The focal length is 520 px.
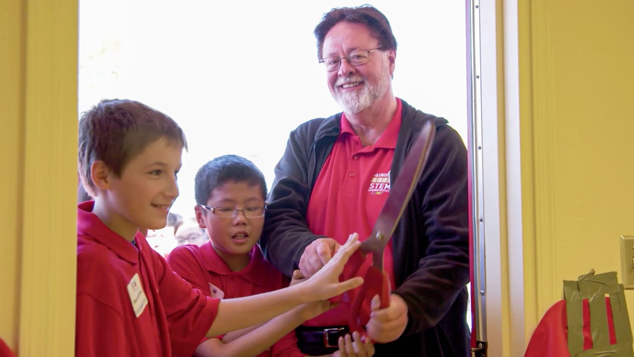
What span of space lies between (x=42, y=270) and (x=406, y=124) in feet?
3.13

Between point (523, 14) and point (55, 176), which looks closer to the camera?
point (55, 176)

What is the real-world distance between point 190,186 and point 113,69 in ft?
1.33

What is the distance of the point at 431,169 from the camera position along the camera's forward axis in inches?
52.9

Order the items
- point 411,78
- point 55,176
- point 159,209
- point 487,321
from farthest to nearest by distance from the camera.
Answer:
point 411,78 → point 487,321 → point 159,209 → point 55,176

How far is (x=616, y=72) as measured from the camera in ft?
4.17

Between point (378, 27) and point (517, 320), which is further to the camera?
point (378, 27)

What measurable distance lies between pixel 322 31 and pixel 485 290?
82 cm

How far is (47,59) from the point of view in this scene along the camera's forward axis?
812 millimetres

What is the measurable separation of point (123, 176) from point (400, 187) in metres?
0.60

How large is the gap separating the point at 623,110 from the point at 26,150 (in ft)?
4.23

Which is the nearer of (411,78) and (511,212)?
(511,212)

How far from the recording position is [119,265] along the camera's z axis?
3.14 feet

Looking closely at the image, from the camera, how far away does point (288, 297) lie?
3.81 ft

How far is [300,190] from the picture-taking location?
57.3 inches

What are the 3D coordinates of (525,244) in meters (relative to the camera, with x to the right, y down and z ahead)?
(0.46, 0.15, 1.17)

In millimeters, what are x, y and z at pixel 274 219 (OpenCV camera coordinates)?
(-114, 112, 1409)

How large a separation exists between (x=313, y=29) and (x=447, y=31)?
418 mm

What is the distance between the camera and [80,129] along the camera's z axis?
100 centimetres

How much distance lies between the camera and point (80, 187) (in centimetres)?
107

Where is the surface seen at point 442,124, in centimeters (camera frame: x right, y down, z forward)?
(33, -14, 139)

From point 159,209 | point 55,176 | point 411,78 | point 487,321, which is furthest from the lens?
point 411,78

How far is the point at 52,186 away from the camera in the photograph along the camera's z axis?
0.81m
